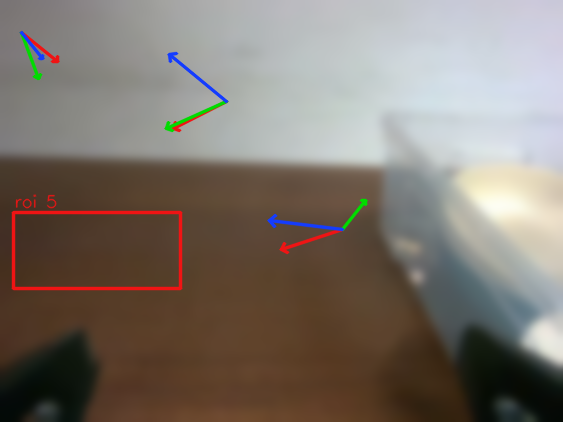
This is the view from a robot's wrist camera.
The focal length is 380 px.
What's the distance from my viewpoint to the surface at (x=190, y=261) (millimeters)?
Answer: 399
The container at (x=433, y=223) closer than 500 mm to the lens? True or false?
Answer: True.
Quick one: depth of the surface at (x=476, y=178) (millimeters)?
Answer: 397
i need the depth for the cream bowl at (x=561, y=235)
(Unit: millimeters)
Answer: 389
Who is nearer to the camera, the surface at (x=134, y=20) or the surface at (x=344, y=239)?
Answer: surface at (x=344, y=239)
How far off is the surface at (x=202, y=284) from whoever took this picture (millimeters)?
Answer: 369
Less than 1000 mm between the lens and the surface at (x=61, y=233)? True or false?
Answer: True.
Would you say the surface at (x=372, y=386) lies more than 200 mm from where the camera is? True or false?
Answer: True.
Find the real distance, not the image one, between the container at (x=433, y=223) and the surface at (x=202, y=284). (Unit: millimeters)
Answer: 218
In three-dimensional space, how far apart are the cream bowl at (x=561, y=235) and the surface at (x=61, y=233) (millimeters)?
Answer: 541
